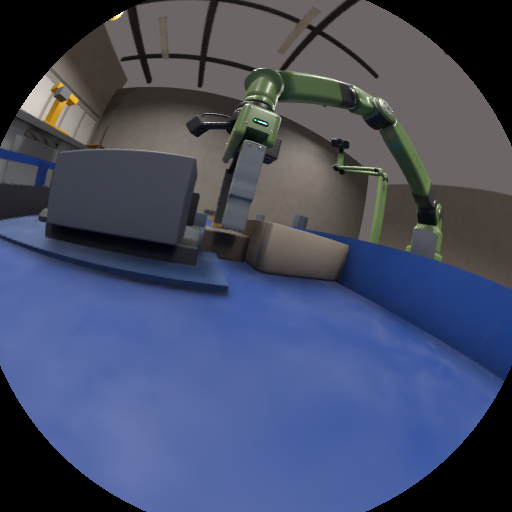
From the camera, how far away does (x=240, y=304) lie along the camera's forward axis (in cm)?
9.0

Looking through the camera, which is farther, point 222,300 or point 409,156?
point 409,156

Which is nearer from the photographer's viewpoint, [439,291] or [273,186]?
[439,291]

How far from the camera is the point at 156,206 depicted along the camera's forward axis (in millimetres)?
90

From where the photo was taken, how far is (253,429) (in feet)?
0.079

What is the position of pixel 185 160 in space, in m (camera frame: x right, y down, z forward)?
(-0.045, -0.061, 0.088)

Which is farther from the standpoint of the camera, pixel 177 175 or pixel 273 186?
pixel 273 186

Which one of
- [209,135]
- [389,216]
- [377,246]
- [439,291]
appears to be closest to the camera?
[439,291]

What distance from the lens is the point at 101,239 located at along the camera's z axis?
0.287ft

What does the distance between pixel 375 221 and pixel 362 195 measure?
680.6 centimetres

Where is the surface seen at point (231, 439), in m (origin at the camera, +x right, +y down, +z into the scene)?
(-0.005, 0.040, 0.020)

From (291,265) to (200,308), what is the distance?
11.2cm

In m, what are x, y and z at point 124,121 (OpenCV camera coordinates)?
(-3.665, -3.748, 2.532)

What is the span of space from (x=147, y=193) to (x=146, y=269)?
4.8cm

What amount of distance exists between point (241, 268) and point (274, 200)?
4.656 metres

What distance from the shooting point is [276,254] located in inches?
6.22

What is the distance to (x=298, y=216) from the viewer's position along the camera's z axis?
1.389 ft

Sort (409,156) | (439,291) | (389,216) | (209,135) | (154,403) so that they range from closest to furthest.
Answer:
(154,403) → (439,291) → (409,156) → (209,135) → (389,216)

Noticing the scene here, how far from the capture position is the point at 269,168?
4.240 m

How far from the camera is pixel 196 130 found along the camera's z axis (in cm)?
18.0

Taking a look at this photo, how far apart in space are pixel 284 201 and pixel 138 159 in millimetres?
4864

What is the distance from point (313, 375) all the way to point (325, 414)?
1.7 centimetres

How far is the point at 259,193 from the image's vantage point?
4336 millimetres
